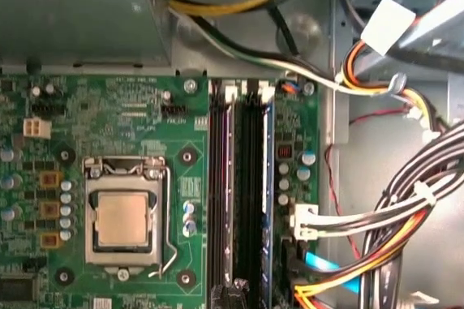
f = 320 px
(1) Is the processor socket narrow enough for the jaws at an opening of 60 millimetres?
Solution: Yep.
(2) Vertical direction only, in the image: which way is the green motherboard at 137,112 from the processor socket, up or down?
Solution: Up.
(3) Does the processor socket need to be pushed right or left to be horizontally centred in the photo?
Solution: Right.
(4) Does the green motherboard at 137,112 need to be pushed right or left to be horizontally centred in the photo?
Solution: Right.
